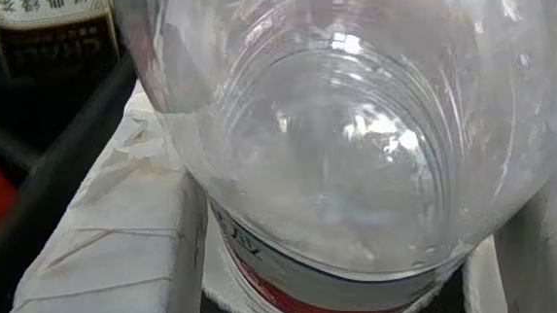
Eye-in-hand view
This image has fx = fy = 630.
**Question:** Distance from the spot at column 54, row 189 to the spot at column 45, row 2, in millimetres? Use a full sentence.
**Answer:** The estimated distance from the spot at column 54, row 189 to the spot at column 45, row 2 is 57 millimetres.

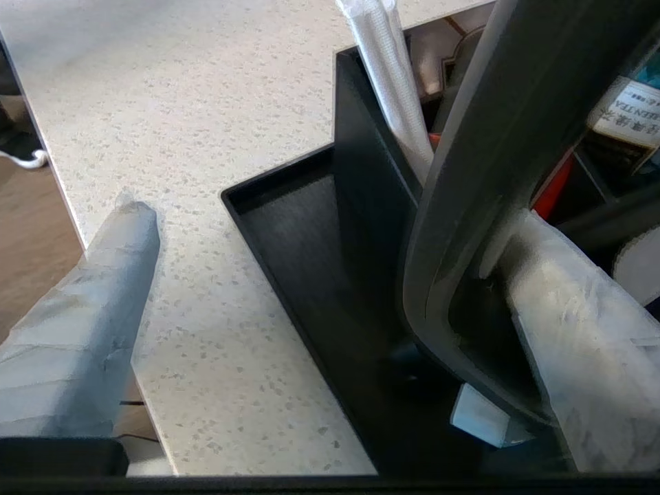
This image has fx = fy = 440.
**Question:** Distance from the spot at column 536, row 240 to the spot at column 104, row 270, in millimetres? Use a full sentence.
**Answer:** The estimated distance from the spot at column 536, row 240 to the spot at column 104, row 270 is 92 millimetres.

